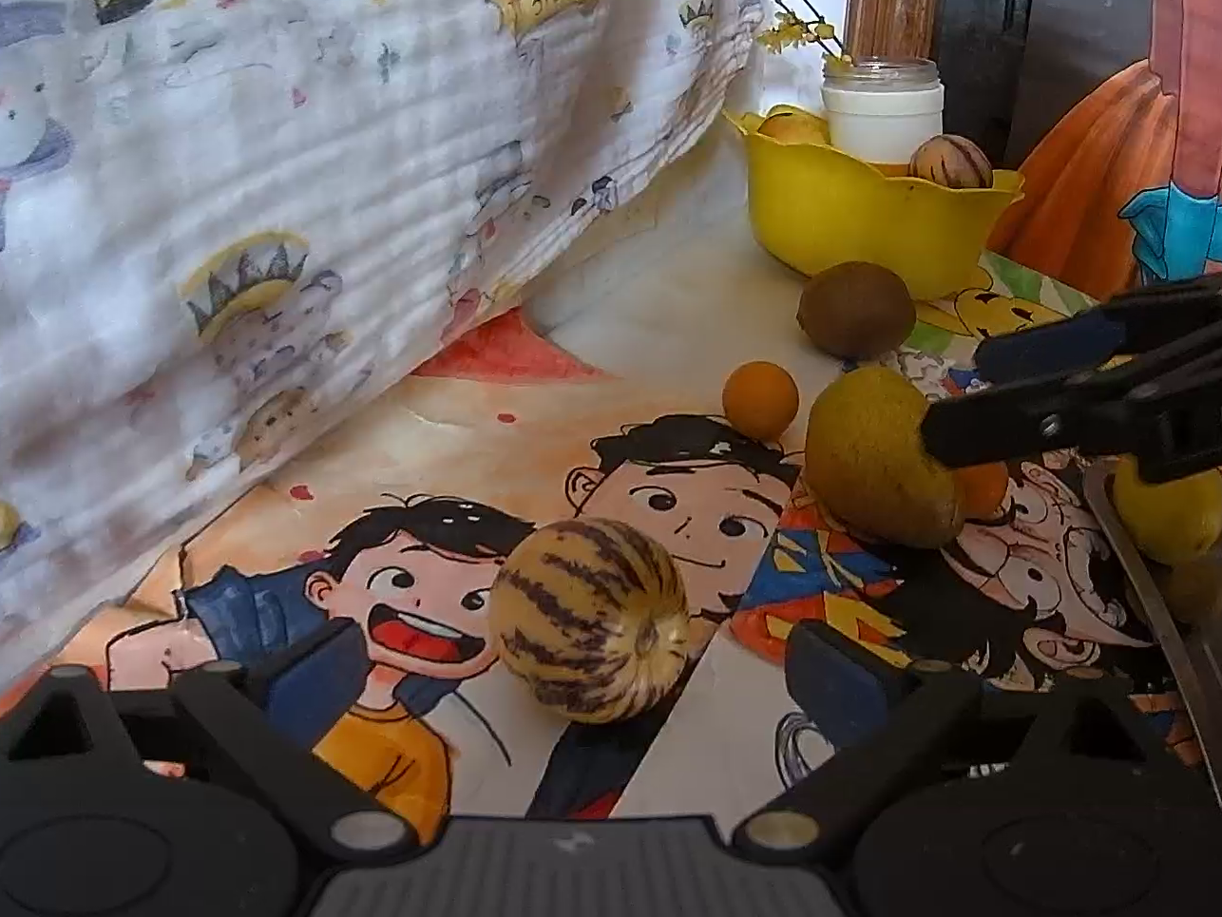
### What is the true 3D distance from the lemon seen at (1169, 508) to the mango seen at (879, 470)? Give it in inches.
5.8

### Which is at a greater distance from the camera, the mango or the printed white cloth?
mango

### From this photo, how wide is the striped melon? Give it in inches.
2.1

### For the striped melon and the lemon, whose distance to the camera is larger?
lemon

